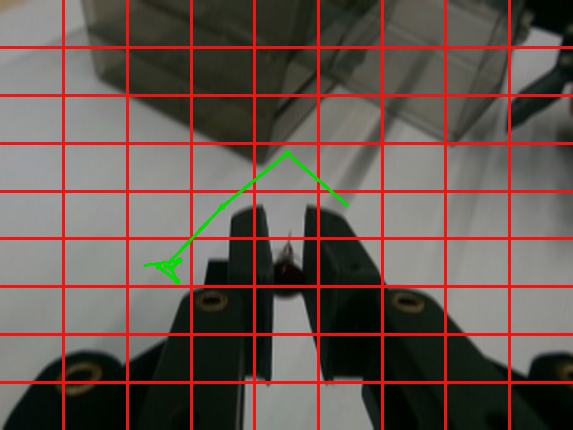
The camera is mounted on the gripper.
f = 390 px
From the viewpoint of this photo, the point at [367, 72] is 320 millimetres away.
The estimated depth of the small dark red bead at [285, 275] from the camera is 98 millimetres.
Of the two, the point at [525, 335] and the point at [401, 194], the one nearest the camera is the point at [525, 335].
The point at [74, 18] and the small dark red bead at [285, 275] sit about 304 millimetres from each other.
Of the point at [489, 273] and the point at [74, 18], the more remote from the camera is the point at [74, 18].
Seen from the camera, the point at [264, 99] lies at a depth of 199 millimetres.
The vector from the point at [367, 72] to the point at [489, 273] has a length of 183 millimetres.
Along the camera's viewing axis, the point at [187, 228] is 195 millimetres out.
